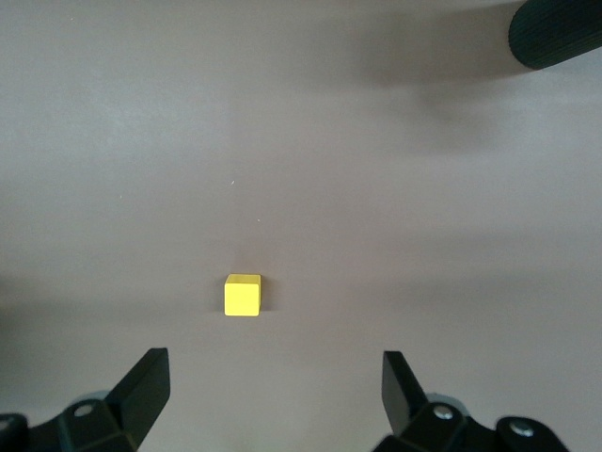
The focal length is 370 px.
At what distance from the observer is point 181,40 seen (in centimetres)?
50.9

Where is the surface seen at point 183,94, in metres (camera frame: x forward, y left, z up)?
(0.522, 0.172, 0.191)

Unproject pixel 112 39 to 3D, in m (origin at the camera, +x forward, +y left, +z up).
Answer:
(0.508, 0.269, 0.265)

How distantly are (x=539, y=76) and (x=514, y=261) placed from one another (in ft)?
0.898

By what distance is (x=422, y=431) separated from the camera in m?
0.097

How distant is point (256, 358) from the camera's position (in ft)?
1.965

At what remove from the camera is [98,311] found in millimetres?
585

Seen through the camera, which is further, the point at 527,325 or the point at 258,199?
the point at 527,325

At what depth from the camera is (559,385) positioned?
60.6cm

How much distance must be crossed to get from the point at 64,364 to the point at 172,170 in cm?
37.9

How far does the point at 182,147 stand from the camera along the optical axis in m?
0.536

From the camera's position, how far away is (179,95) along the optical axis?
522mm

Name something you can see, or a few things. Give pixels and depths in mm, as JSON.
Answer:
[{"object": "block", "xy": [244, 295], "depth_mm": 528}]

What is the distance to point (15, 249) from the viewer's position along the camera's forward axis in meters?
0.565

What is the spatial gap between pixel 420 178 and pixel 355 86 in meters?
0.166

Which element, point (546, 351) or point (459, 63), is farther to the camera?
point (546, 351)

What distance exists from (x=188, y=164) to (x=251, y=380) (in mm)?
366

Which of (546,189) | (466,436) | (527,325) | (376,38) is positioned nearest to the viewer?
(466,436)
